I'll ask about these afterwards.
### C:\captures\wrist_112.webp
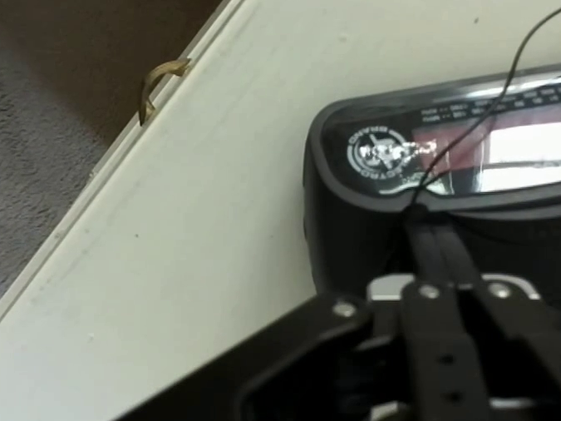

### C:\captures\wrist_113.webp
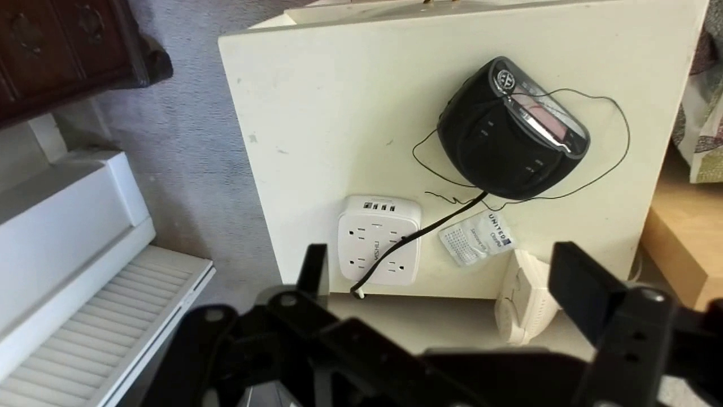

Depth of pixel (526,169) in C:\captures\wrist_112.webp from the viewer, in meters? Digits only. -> 0.176
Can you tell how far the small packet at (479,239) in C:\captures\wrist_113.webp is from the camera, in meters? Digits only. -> 0.511
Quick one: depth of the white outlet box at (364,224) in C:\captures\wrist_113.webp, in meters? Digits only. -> 0.483
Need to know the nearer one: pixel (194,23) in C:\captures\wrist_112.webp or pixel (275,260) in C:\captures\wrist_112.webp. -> pixel (275,260) in C:\captures\wrist_112.webp
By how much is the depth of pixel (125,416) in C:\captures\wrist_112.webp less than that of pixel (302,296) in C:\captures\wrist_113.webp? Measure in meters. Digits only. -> 0.022
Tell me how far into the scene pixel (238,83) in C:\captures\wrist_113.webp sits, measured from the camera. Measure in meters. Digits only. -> 0.458
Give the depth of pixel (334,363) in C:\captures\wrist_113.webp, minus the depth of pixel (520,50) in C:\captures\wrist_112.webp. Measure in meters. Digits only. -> -0.114
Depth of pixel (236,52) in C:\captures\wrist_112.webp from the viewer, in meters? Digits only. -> 0.193
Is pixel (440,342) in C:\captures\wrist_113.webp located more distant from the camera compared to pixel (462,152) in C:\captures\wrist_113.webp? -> yes
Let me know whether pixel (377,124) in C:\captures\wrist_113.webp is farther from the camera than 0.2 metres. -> yes
